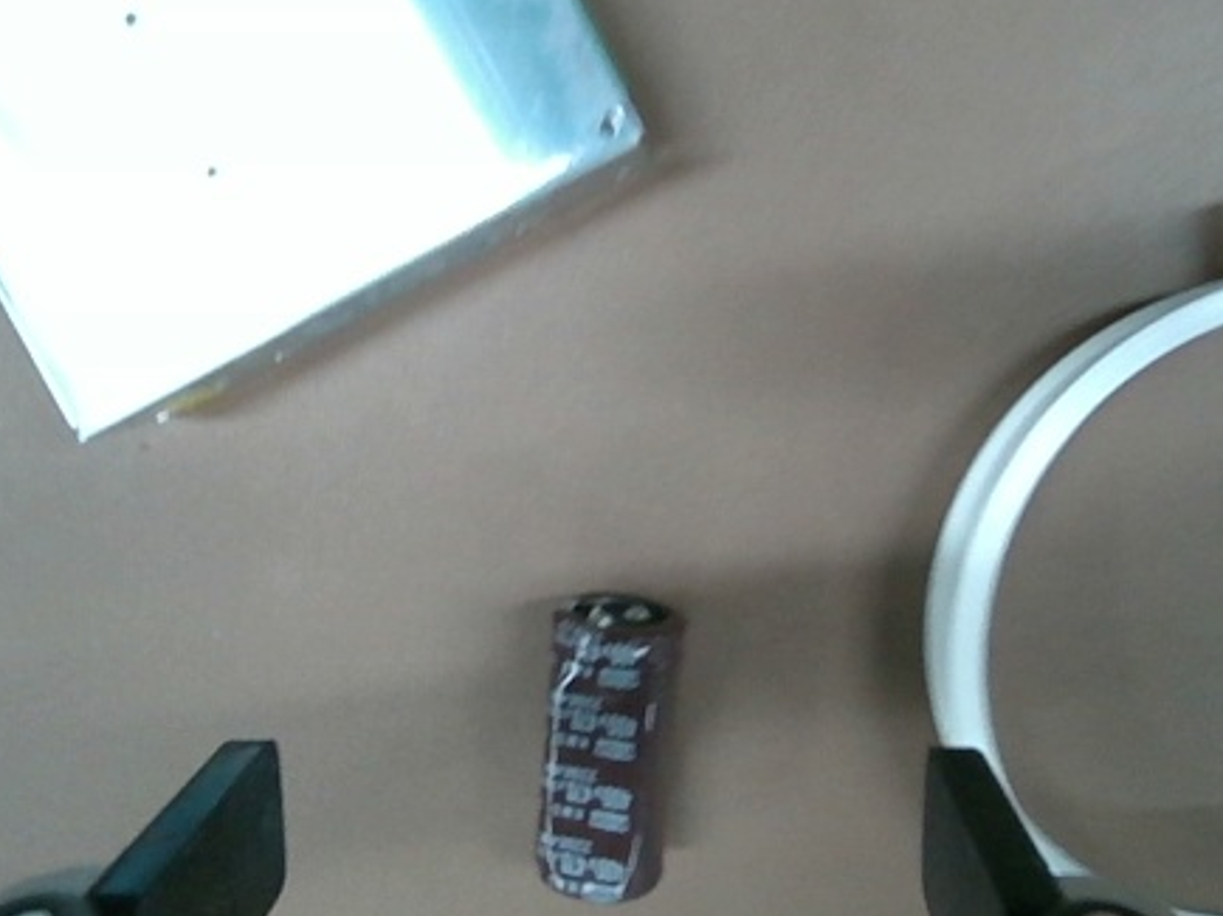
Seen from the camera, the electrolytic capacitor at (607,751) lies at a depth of 0.234 metres.
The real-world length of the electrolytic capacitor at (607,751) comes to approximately 0.066 metres.
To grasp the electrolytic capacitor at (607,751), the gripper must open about 0.025 metres.
